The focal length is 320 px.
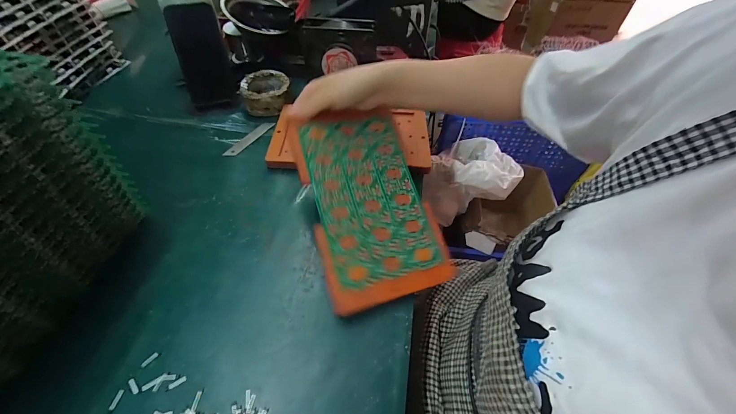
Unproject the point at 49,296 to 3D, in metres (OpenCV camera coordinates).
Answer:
(-0.312, 0.087, 0.309)

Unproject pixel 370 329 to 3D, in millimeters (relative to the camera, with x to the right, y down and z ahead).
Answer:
(2, 124, 321)

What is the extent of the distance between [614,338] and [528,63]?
32.1 centimetres

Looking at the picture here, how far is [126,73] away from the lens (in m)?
0.626

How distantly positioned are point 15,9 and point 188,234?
1.370ft

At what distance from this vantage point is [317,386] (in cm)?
29.1

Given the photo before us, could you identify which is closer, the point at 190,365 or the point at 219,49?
the point at 190,365

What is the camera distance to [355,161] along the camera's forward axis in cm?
37.6

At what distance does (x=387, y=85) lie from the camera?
37.7cm

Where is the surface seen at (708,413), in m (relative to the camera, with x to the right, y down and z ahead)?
(0.157, 0.095, 0.145)

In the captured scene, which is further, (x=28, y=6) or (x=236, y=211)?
(x=28, y=6)

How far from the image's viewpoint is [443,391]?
362mm

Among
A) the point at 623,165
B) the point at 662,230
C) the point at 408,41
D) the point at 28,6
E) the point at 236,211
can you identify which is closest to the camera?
the point at 662,230

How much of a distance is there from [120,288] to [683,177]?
49.0 cm

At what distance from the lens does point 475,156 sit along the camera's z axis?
1.030m

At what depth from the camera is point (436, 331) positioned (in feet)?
1.327

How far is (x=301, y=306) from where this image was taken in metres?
0.336

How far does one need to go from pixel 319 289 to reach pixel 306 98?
219mm

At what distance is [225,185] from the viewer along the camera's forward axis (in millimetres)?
442

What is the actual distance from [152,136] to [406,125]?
0.392 meters

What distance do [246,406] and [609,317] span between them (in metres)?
0.290

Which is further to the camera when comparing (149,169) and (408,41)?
(408,41)

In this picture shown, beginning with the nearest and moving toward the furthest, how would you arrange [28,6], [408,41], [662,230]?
1. [662,230]
2. [28,6]
3. [408,41]
